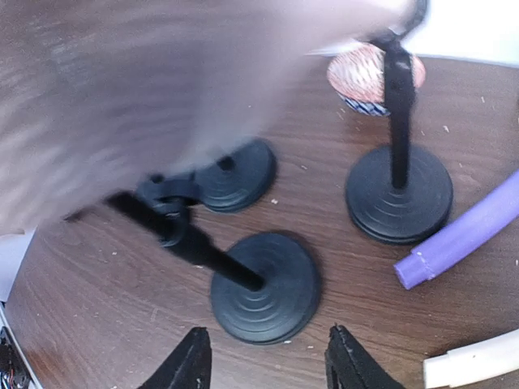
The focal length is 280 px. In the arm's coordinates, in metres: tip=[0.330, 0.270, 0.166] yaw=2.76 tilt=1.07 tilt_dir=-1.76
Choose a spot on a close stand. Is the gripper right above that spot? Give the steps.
Close stand: at (237, 181)
Where the gripper would land: (328, 350)
Offset right in the picture ≈ -0.080 m
Offset up in the picture ≈ 0.189 m
Picture right, in the arm's axes = (cos(yaw), sin(yaw)) = (cos(2.76), sin(2.76)) = (-0.928, 0.372)
Picture up, in the arm's axes = (-sin(yaw), cos(yaw)) = (-0.372, -0.928)
Move = offset right * picture right + offset up * picture up = -0.080 * (-0.928, 0.372) + 0.189 * (-0.372, -0.928) = (0.004, -0.205) m
New position = tip + move = (0.330, 0.270) + (0.004, -0.205) = (0.334, 0.065) m
Length of the move = sqrt(0.004^2 + (-0.205)^2) = 0.205 m
Lined up (within 0.02 m)? 0.205 >= 0.02, so no
